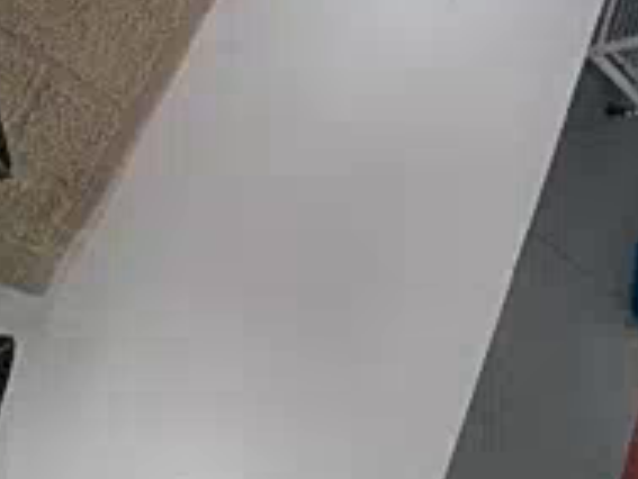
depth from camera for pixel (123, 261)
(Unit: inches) Estimated at 9.3 in.
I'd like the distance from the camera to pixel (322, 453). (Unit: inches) Close to 11.3 in.
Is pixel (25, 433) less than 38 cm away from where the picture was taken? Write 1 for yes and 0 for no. 1
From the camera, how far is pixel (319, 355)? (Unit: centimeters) About 28.4 cm from the camera.
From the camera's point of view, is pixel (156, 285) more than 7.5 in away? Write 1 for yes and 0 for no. 1
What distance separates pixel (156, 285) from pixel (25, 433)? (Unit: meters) approx 0.063 m
